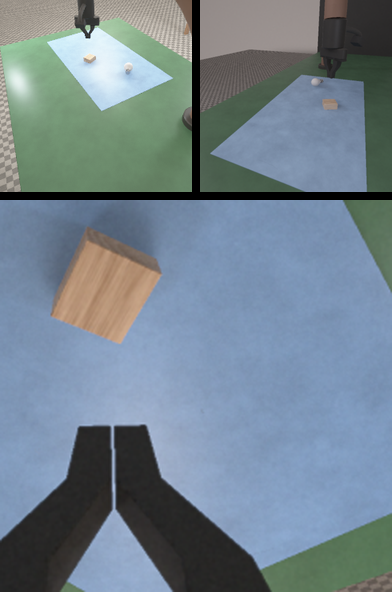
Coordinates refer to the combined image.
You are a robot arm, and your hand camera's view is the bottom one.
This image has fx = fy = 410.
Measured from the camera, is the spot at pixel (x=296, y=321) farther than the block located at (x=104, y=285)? yes
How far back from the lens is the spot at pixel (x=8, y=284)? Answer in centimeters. ~18.1 centimeters
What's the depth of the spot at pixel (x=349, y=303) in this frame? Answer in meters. ~0.232 meters
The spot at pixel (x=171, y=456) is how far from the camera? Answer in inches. ~11.1 inches
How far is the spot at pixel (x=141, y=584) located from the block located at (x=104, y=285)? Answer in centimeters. ~29.3 centimeters
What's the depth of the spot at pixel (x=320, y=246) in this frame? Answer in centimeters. ~20.6 centimeters
